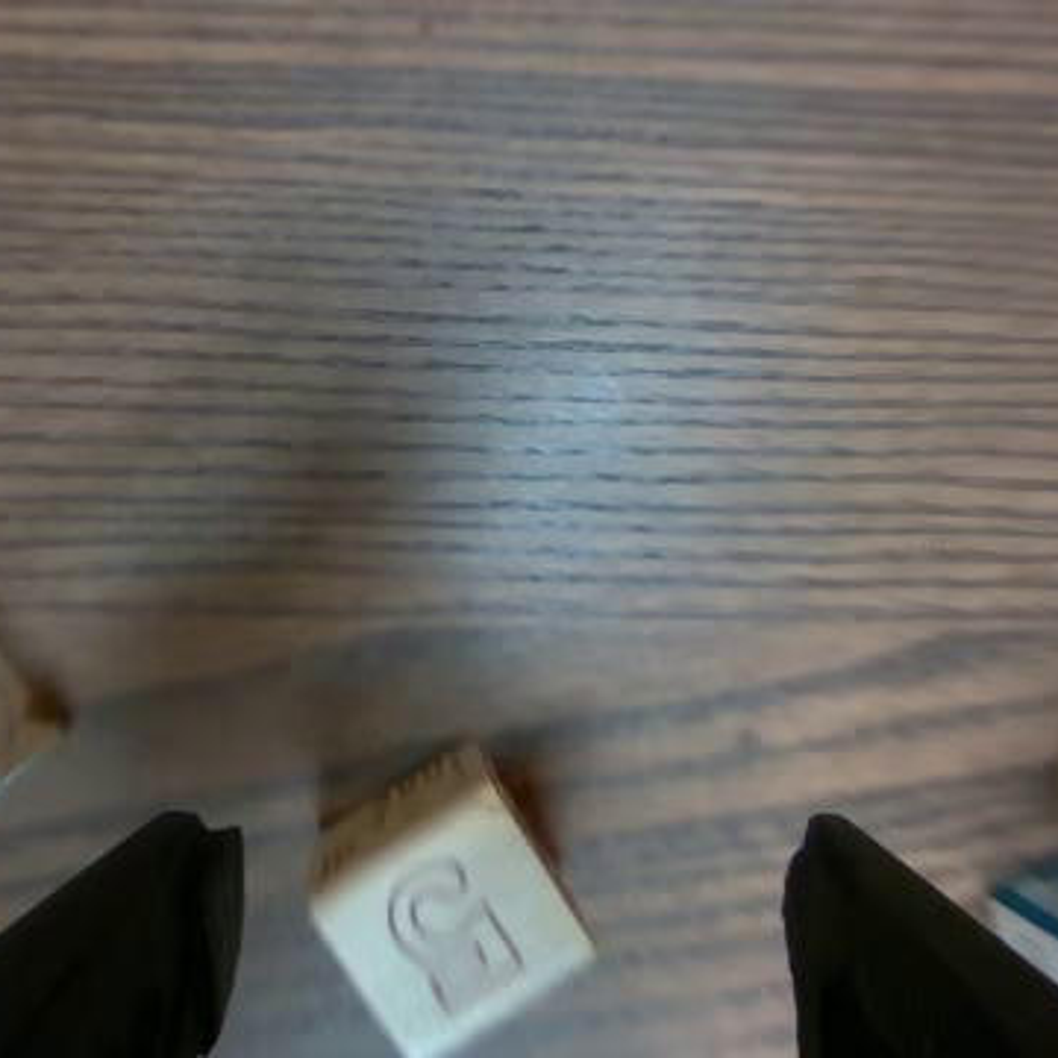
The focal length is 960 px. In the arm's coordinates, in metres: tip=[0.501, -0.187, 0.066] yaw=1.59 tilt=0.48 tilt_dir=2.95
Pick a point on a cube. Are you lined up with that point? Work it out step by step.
Cube: at (442, 912)
Going straight down, the gripper lands at: (442, 767)
Error right in the picture ≈ 0.000 m
Error up in the picture ≈ -0.018 m
Picture right, in the arm's axes = (cos(yaw), sin(yaw)) = (cos(1.59), sin(1.59)) = (-0.019, 1.000)
Picture up, in the arm's axes = (-sin(yaw), cos(yaw)) = (-1.000, -0.019)
Move = error right * picture right + error up * picture up = 0.000 * (-0.019, 1.000) + (-0.018) * (-1.000, -0.019) = (0.018, 0.000) m
Goal = tip + move = (0.501, -0.187) + (0.018, 0.000) = (0.519, -0.187) m
Length of the move = sqrt(0.018^2 + 0.000^2) = 0.018 m
Lined up (within 0.02 m)? 0.018 < 0.02, so yes
